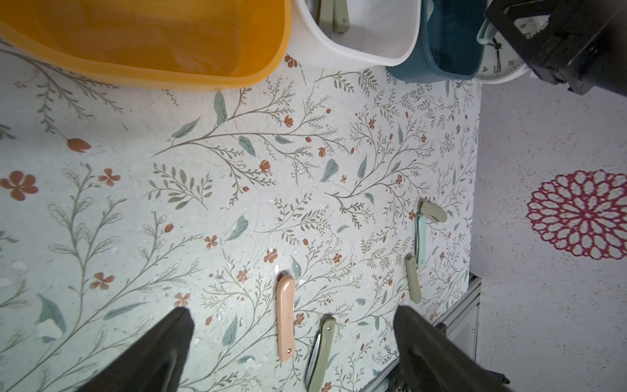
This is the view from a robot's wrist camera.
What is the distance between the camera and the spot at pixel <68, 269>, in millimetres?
159 millimetres or so.
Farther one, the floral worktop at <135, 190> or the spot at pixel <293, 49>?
The spot at pixel <293, 49> is more distant.
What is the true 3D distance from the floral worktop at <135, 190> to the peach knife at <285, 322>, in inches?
Roughly 8.1 inches.
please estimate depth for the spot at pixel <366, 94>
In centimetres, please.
Its depth is about 30.3 centimetres.
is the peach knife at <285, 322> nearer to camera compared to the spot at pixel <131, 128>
No.
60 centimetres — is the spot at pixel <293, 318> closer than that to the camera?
Yes.
